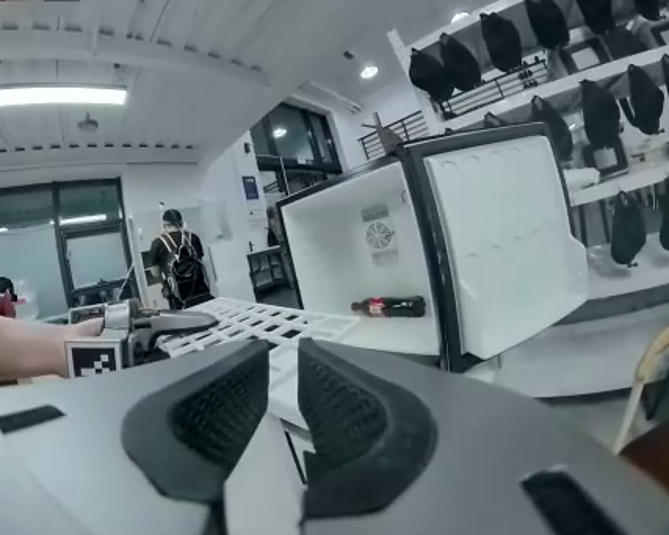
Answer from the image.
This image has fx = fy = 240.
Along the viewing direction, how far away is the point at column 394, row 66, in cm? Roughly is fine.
Looks like 441 centimeters.
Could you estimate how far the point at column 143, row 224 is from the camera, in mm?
I'd say 2133 millimeters.
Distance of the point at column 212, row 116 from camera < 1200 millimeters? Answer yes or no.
No.
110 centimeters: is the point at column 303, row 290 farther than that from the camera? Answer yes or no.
No.
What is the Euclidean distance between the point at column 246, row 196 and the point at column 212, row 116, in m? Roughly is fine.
That's roughly 1.58 meters.
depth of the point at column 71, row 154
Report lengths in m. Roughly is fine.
Roughly 1.57 meters.
